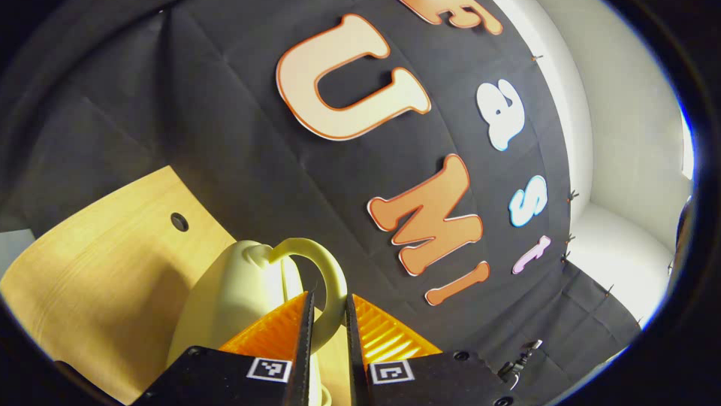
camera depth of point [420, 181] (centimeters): 66.3
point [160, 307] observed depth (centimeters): 27.7
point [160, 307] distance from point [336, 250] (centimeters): 52.2
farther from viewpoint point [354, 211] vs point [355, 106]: point [354, 211]
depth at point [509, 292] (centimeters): 113.8
